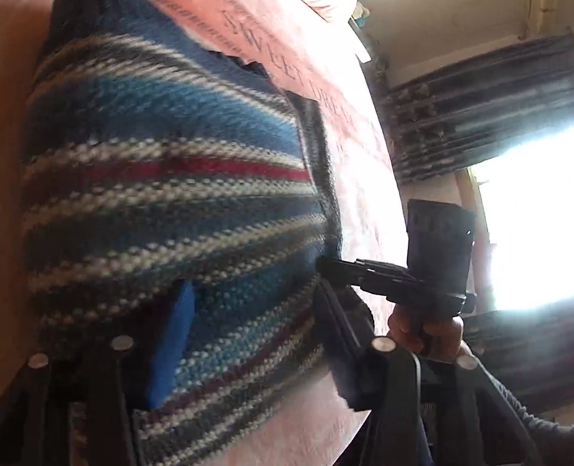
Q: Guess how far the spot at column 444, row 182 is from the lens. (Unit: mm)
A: Roughly 2378 millimetres.
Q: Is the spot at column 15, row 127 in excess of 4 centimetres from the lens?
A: yes
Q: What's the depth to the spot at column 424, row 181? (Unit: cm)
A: The depth is 248.0 centimetres.
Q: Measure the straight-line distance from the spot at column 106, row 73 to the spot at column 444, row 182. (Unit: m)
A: Looks like 2.769 metres.
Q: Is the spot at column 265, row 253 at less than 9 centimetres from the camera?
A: no
